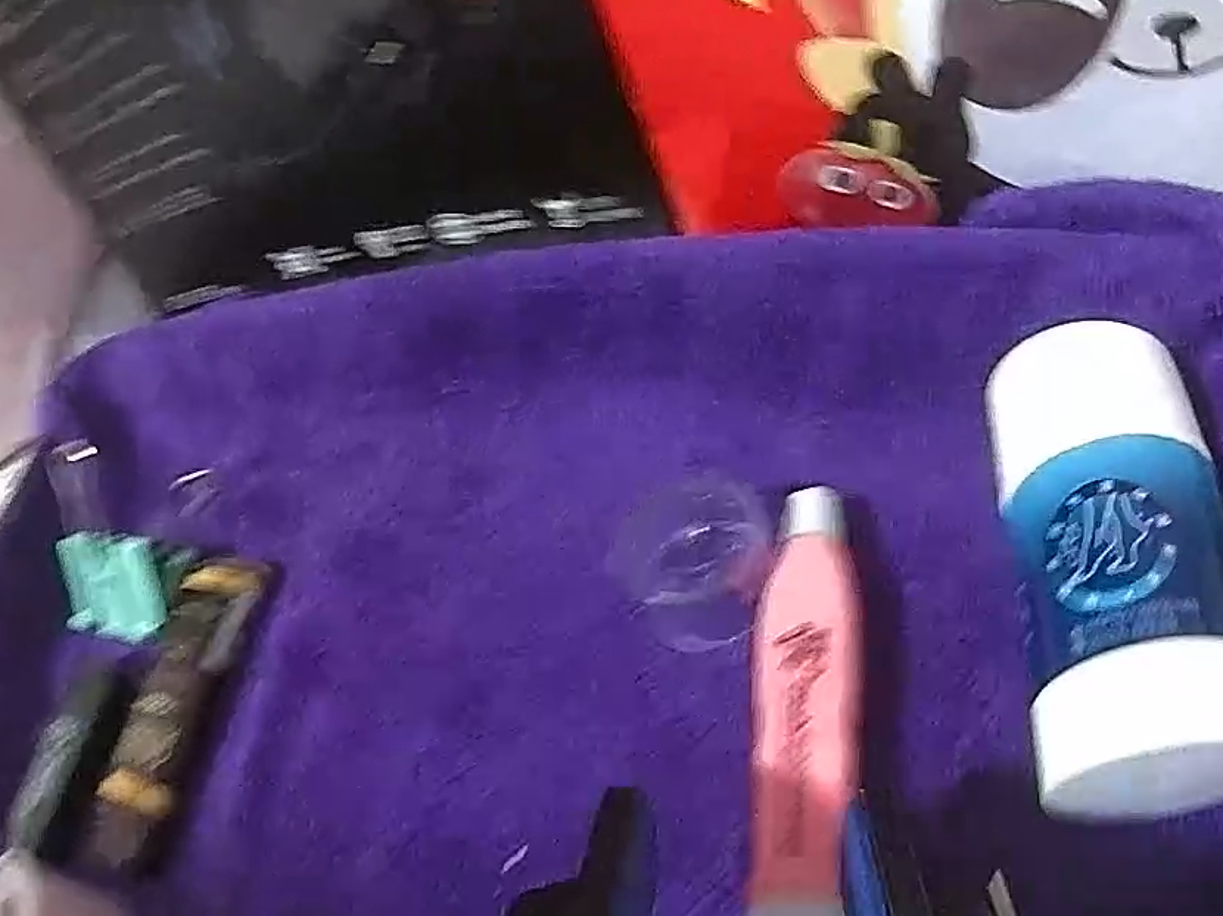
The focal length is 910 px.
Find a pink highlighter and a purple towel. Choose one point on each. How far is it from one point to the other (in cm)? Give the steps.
Pink highlighter: at (806, 631), depth ≈ 14.9 cm
Purple towel: at (438, 445), depth ≈ 20.7 cm
Difference across the image ≈ 9.3 cm
Depth difference = 20.7 - 14.9 = 5.8 cm
Straight-line distance = √(difference across the image² + depth difference²) = √(9.3² + 5.8²) = 11.0 cm
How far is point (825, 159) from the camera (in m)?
0.179
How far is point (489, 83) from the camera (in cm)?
19.3
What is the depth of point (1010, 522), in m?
0.140
